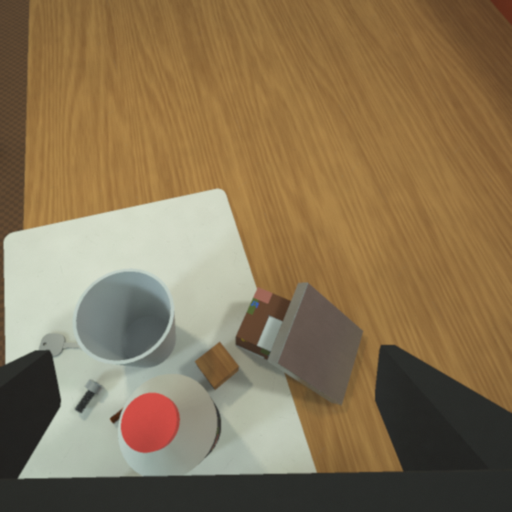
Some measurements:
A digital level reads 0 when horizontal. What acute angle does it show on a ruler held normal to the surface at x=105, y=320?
7 degrees.
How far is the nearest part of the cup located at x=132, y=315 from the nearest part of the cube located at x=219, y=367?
0.029 m.
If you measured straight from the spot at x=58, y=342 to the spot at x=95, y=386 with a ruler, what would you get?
0.074 m.
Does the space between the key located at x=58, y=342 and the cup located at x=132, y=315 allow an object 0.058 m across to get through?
No.
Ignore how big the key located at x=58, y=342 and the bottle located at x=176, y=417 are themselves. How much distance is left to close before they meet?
0.110 m.
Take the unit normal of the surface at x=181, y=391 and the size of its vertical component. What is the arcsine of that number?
27 degrees.
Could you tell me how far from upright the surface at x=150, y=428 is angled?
90 degrees.
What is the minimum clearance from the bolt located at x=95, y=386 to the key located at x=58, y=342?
0.037 m.
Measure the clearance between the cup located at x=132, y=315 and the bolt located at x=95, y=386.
0.032 m.
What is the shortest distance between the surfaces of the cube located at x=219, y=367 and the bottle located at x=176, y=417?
0.010 m.
